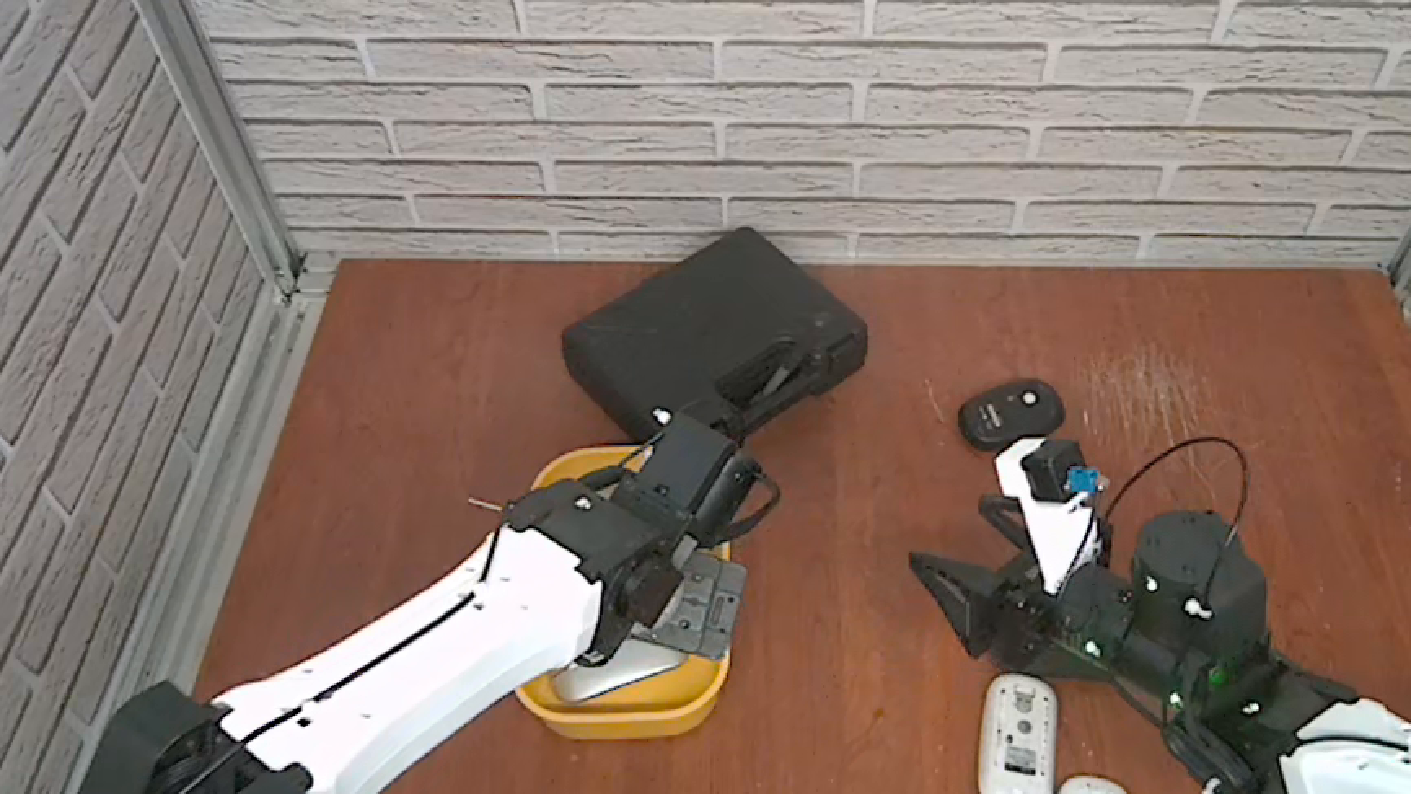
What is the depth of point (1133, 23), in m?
1.05
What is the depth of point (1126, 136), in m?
1.15
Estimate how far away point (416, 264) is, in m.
1.25
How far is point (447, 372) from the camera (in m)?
1.14
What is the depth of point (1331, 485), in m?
1.07
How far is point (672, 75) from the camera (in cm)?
109.0
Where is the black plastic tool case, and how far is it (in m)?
(727, 335), 1.094 m
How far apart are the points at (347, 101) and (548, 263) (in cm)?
25.1
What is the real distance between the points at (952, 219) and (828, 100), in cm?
19.5
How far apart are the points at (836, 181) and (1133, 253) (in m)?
0.33
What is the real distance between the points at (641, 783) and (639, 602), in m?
0.34
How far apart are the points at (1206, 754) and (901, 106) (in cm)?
67.7
